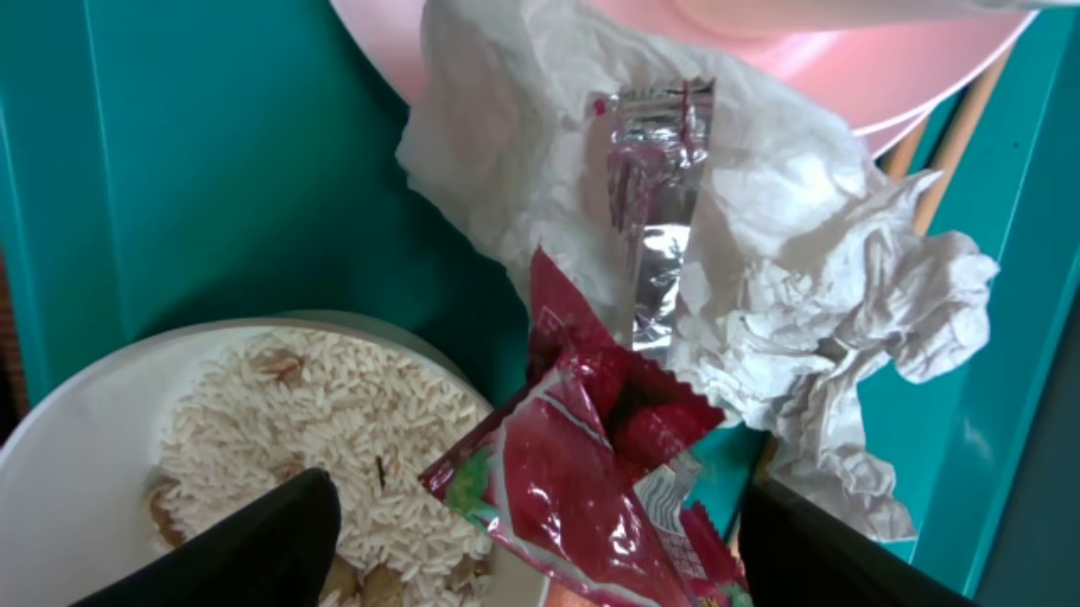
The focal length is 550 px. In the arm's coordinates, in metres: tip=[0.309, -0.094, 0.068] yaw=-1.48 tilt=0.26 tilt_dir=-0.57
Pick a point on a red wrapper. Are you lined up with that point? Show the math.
Red wrapper: at (537, 478)
Going straight down, the gripper lands at: (535, 498)
Error right in the image ≈ 0.000 m
Error up in the image ≈ 0.004 m
Image right, in the arm's axes = (cos(yaw), sin(yaw)) = (cos(-1.48), sin(-1.48)) = (0.091, -0.996)
Image up, in the arm's axes = (-sin(yaw), cos(yaw)) = (0.996, 0.091)
Move = error right × image right + error up × image up = 0.000 × (0.091, -0.996) + 0.004 × (0.996, 0.091) = (0.004, 0.000) m
New position = tip + move = (0.309, -0.094) + (0.004, 0.000) = (0.313, -0.094) m
Length of the move = √(0.004² + 0.000²) = 0.004 m
Lined up (within 0.02 m)? 0.004 < 0.02, so yes
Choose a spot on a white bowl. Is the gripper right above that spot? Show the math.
White bowl: at (80, 449)
Going straight down, the gripper lands at: (535, 498)
Error right in the image ≈ -0.098 m
Error up in the image ≈ -0.007 m (as if seen from straight overhead; perspective puts the point's pixel above the landing spot)
Image right, in the arm's axes = (cos(yaw), sin(yaw)) = (cos(-1.48), sin(-1.48)) = (0.091, -0.996)
Image up, in the arm's axes = (-sin(yaw), cos(yaw)) = (0.996, 0.091)
Move = error right × image right + error up × image up = -0.098 × (0.091, -0.996) + (-0.007) × (0.996, 0.091) = (-0.016, 0.097) m
New position = tip + move = (0.309, -0.094) + (-0.016, 0.097) = (0.293, 0.003) m
Length of the move = √((-0.016)² + 0.097²) = 0.098 m
Lined up (within 0.02 m)? 0.098 ≥ 0.02, so no
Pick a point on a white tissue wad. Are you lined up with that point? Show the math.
White tissue wad: at (822, 294)
Going straight down, the gripper lands at: (535, 498)
Error right in the image ≈ 0.058 m
Error up in the image ≈ 0.033 m
Image right, in the arm's axes = (cos(yaw), sin(yaw)) = (cos(-1.48), sin(-1.48)) = (0.091, -0.996)
Image up, in the arm's axes = (-sin(yaw), cos(yaw)) = (0.996, 0.091)
Move = error right × image right + error up × image up = 0.058 × (0.091, -0.996) + 0.033 × (0.996, 0.091) = (0.038, -0.055) m
New position = tip + move = (0.309, -0.094) + (0.038, -0.055) = (0.347, -0.149) m
Length of the move = √(0.038² + (-0.055)²) = 0.067 m
Lined up (within 0.02 m)? 0.067 ≥ 0.02, so no
